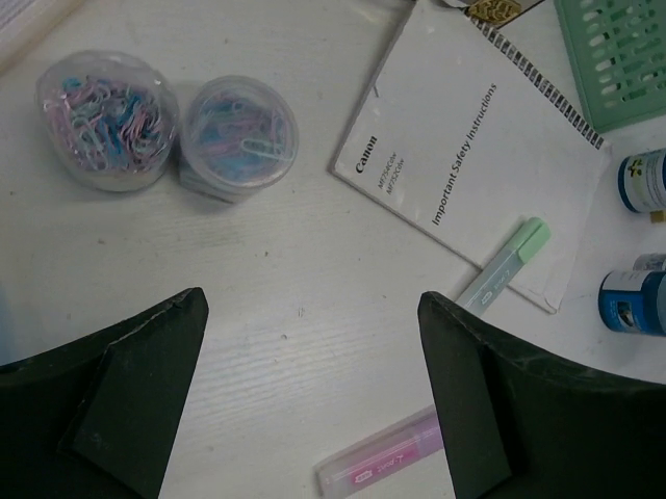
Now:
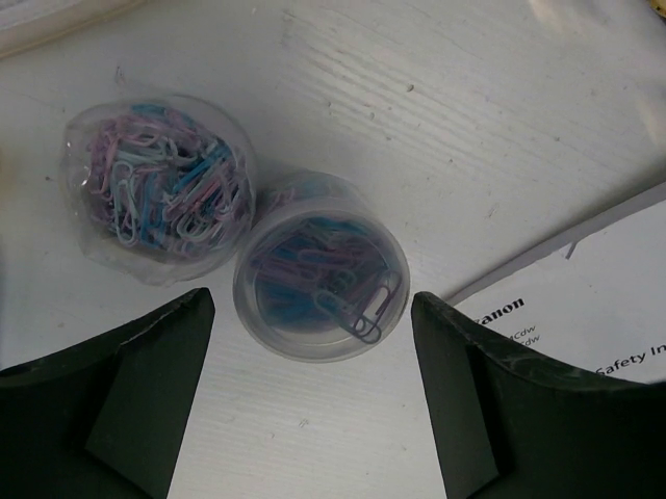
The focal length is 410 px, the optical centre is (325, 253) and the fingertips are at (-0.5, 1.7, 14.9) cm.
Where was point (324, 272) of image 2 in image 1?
[240, 138]
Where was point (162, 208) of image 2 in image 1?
[117, 136]
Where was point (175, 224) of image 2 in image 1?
[129, 144]
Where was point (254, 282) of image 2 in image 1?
[200, 157]
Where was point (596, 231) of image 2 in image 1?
[379, 73]
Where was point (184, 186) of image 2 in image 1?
[124, 120]
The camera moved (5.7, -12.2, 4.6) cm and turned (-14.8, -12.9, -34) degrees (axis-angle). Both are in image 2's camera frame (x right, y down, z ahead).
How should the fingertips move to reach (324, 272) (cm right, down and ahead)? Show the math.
In image 1: (240, 138)
Lens distortion: small
With the camera's turn undone = (240, 138) rotated by (14.8, 12.9, 34) degrees = (445, 14)
Parallax in y = 14 − 272 = -258 px
Pixels from centre = 14 − 253 = -239 px
Depth = (focal length × move down − pixels from centre × move ahead) ÷ parallax = (410 × (-12.2) − (-239) × 4.6) ÷ (-258) = (-5002 − (-1099.4)) ÷ (-258) = -3902.6 ÷ (-258) = 15.1 cm
Right of the camera = (x − centre x) × depth ÷ focal length = (324 − 325) × 15.1 ÷ 410 = 0.0 cm
Down from the camera = (y − centre y) × depth ÷ focal length = (272 − 253) × 15.1 ÷ 410 = 0.7 cm
Offset = (right, down, depth) − fingertips = (0.0, 0.7, 15.1) − (-0.5, 1.7, 14.9) = (0.5, -1.0, 0.2) cm
Would the fingertips close on that exact spot? maybe
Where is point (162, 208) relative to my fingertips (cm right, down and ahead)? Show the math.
In image 1: (117, 136)
Lens distortion: small
With the camera's turn undone = (117, 136) rotated by (14.8, 12.9, 34) degrees = (334, -55)
Parallax in y = -55 − 208 = -263 px
Pixels from centre = -55 − 253 = -308 px
Depth = (focal length × move down − pixels from centre × move ahead) ÷ parallax = (410 × (-12.2) − (-308) × 4.6) ÷ (-263) = (-5002 − (-1416.8)) ÷ (-263) = -3585.2 ÷ (-263) = 13.6 cm
Right of the camera = (x − centre x) × depth ÷ focal length = (162 − 325) × 13.6 ÷ 410 = -5.4 cm
Down from the camera = (y − centre y) × depth ÷ focal length = (208 − 253) × 13.6 ÷ 410 = -1.5 cm
Offset = (right, down, depth) − fingertips = (-5.4, -1.5, 13.6) − (-0.5, 1.7, 14.9) = (-4.9, -3.2, -1.3) cm
Would the fingertips close on that exact spot? no
